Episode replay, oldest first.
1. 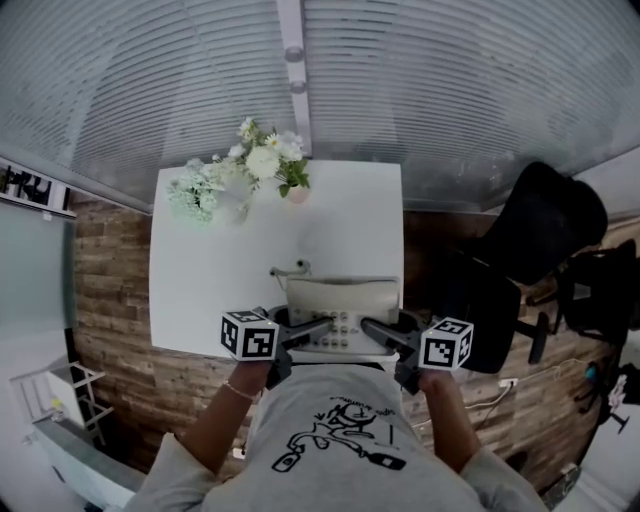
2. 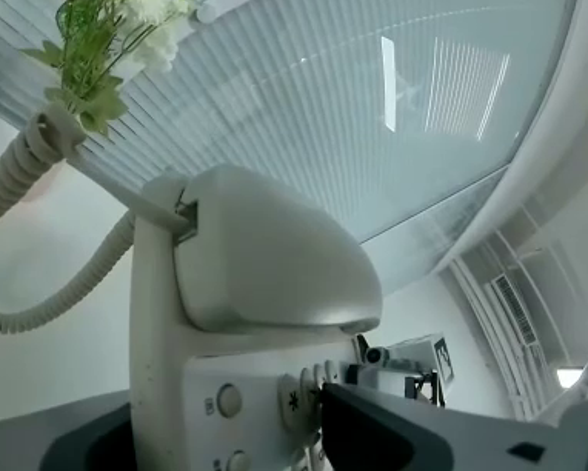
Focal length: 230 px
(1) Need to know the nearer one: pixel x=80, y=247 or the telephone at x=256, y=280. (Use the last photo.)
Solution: In the comparison between pixel x=80, y=247 and the telephone at x=256, y=280, the closer to the camera is the telephone at x=256, y=280.
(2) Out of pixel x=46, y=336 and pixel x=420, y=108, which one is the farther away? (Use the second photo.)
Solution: Measured from the camera, the farther of pixel x=46, y=336 and pixel x=420, y=108 is pixel x=420, y=108.
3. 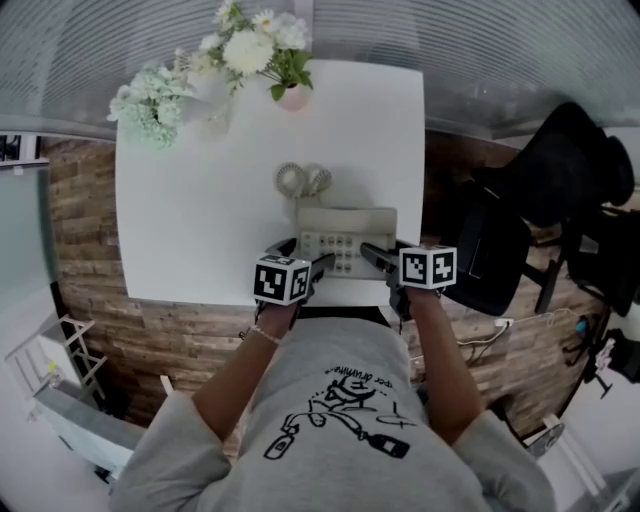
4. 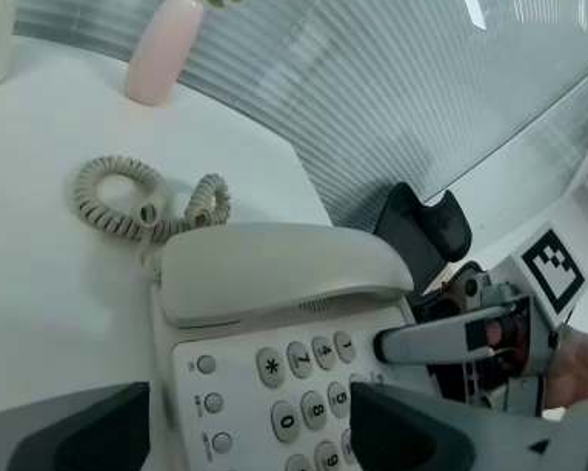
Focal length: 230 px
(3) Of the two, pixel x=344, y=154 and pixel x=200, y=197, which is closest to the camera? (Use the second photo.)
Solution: Of pixel x=344, y=154 and pixel x=200, y=197, the shallower in depth is pixel x=200, y=197.
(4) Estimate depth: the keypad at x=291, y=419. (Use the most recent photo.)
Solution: The keypad at x=291, y=419 appears at a camera distance of 9.2 cm.
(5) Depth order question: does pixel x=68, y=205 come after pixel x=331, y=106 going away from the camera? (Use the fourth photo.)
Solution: no
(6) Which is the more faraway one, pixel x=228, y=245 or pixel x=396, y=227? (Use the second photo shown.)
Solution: From the camera's viewpoint, the farther of pixel x=228, y=245 and pixel x=396, y=227 is pixel x=396, y=227.
